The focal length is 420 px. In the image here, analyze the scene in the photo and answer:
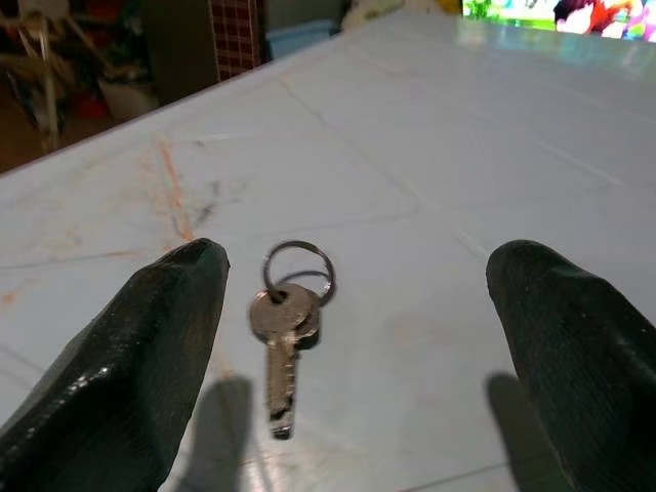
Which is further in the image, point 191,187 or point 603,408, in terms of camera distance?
point 191,187

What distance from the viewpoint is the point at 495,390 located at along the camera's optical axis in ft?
0.396

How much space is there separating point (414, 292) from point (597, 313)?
3.41 inches

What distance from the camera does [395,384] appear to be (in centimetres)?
12.2

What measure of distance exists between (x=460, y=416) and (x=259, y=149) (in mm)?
188

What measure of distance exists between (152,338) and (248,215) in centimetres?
13.2

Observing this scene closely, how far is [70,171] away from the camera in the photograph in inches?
8.70

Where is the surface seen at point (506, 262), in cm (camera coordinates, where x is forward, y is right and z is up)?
(9.4, 4.1, -0.4)

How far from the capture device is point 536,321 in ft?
0.260

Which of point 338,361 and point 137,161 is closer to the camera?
point 338,361

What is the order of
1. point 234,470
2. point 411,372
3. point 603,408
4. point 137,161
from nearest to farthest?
point 603,408
point 234,470
point 411,372
point 137,161

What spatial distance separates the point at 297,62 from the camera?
1.365 feet

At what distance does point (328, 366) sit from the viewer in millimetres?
127

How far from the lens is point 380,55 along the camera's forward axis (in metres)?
0.455

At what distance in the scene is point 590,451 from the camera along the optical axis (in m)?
0.065

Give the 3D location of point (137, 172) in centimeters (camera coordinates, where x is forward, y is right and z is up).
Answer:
(22.2, -10.2, 3.8)

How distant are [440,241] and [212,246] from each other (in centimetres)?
11.0

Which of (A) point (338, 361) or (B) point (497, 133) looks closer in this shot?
(A) point (338, 361)

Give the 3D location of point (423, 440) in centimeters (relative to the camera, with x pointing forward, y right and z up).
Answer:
(10.9, 2.5, -5.2)

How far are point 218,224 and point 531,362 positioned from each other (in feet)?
0.460

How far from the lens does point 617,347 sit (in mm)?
61

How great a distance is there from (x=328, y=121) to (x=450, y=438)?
8.99 inches

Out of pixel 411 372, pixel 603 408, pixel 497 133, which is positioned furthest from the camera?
pixel 497 133
